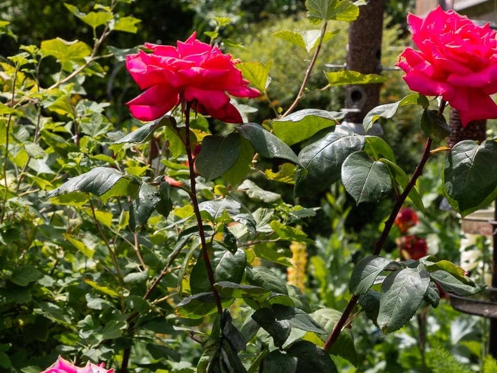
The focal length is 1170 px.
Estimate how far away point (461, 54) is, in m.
1.035
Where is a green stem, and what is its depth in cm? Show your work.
Position in the image: (198, 206)
Edge pixels: (182, 97), (219, 316)
Apparent size = √((219 − 182)² + (316 − 97)²) = 222 px
Real size ≈ 20.8 cm
Distance from the camera = focal length × real size / apparent size = 1170 × 20.8 / 222 = 109.6 cm
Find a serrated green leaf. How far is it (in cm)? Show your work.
Position in the image: (94, 182)
Edge pixels: (48, 193), (127, 176)
Apparent size = √((127 − 48)² + (193 − 176)²) = 81 px
Real size ≈ 7.4 cm
Distance from the camera = focal length × real size / apparent size = 1170 × 7.4 / 81 = 106.9 cm
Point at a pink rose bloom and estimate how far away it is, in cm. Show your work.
Position in the image: (187, 79)
Edge pixels: (129, 73), (259, 93)
Apparent size = √((259 − 129)² + (93 − 73)²) = 132 px
Real size ≈ 11.7 cm
Distance from the camera = focal length × real size / apparent size = 1170 × 11.7 / 132 = 103.7 cm
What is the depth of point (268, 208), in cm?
138.7
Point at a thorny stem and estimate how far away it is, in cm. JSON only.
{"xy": [340, 323], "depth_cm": 114.8}
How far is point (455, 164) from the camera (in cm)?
104.4
